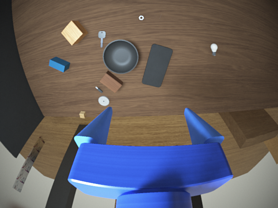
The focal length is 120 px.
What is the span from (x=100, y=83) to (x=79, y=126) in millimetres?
1385

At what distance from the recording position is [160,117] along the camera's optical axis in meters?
1.50

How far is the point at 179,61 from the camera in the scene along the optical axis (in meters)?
0.40

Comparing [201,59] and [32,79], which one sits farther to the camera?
[32,79]

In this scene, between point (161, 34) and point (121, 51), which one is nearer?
point (161, 34)

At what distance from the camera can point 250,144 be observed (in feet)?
2.75

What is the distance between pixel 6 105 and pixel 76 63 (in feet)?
1.25

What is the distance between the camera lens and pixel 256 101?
47.0cm

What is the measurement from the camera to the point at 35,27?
0.30 metres

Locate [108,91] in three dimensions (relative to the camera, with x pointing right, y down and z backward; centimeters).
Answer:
(-11.9, -4.8, -47.0)

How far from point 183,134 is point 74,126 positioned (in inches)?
63.13

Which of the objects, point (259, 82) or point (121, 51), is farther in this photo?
point (259, 82)

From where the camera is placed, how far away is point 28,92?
1.491 ft

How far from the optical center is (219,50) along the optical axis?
1.166ft

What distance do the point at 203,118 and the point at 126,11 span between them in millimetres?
1575

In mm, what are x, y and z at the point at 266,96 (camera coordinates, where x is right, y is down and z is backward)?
(732, -41, -448)

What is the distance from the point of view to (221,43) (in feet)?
1.11
